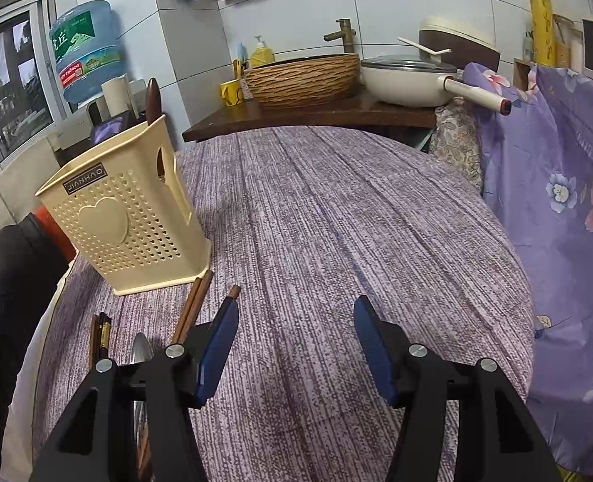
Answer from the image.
Range to the spot at pixel x=364, y=311?
Answer: 108 mm
The spot at pixel x=319, y=145 vs the spot at pixel x=129, y=54, which is nearer the lens?
Answer: the spot at pixel x=319, y=145
Distance of the spot at pixel x=101, y=221 relative to the spot at pixel x=374, y=117?
Answer: 619 mm
